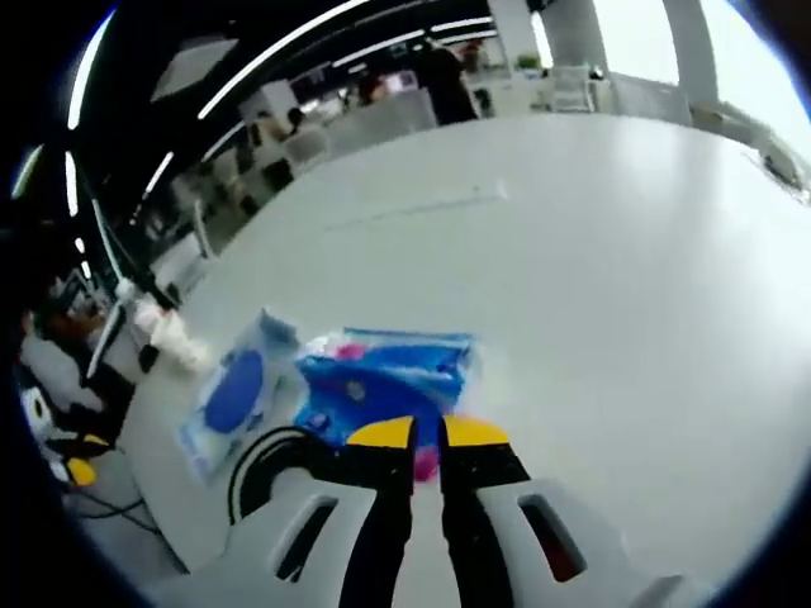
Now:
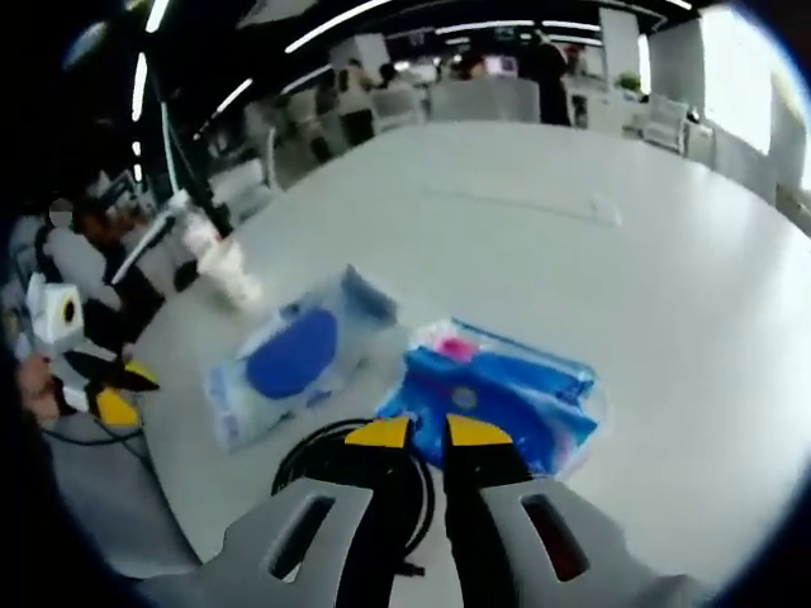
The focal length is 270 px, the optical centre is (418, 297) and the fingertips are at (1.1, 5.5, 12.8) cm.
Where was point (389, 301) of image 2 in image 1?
[291, 328]
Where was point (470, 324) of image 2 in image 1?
[360, 329]
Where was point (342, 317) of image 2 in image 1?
[265, 352]
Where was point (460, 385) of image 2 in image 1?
[347, 381]
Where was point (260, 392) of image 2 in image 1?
[217, 430]
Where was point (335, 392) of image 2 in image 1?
[264, 413]
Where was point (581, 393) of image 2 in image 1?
[459, 360]
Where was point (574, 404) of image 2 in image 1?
[451, 371]
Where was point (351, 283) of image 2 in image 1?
[266, 323]
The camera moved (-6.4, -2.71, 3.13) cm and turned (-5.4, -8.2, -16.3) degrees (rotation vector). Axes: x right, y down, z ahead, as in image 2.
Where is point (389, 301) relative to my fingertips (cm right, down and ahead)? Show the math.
In image 1: (291, 328)
Lens distortion: too large to triangulate
Estimated depth ≈ 21.3 cm
Right of the camera = (x − centre x) × depth / focal length = (389 − 418) × 21.3 / 270 = -2.3 cm
Down from the camera = (y − centre y) × depth / focal length = (301 − 297) × 21.3 / 270 = 0.3 cm
Offset = (right, down, depth) − fingertips = (-2.3, 0.3, 21.3) − (1.1, 5.5, 12.8) = (-3.4, -5.2, 8.5) cm
Between the fingers? no
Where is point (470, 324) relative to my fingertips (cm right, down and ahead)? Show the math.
In image 1: (360, 329)
Lens distortion: small
With the camera's turn undone = (360, 329) rotated by (5.4, 8.2, 16.3) degrees = (396, 292)
Parallax in x = 396 − 470 = -74 px
Pixels from centre = 396 − 418 = -22 px
Depth = (focal length × move right − pixels from centre × move ahead) / parallax = (270 × (-6.4) − (-22) × 3.13) / (-74) = (-1728 − (-68.86)) / (-74) = -1659.14 / (-74) = 22.4 cm
Right of the camera = (x − centre x) × depth / focal length = (470 − 418) × 22.4 / 270 = 4.3 cm
Down from the camera = (y − centre y) × depth / focal length = (324 − 297) × 22.4 / 270 = 2.2 cm
Offset = (right, down, depth) − fingertips = (4.3, 2.2, 22.4) − (1.1, 5.5, 12.8) = (3.2, -3.3, 9.6) cm
Between the fingers? no
